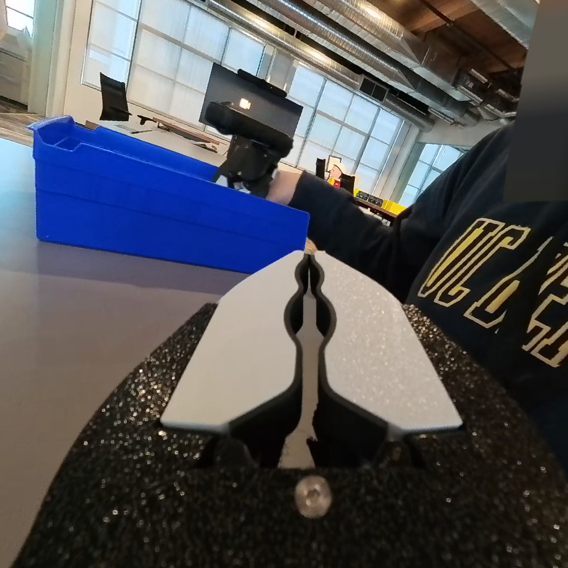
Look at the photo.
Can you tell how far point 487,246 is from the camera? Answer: about 0.256m
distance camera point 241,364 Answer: about 0.078m
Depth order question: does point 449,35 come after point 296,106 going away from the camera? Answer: no
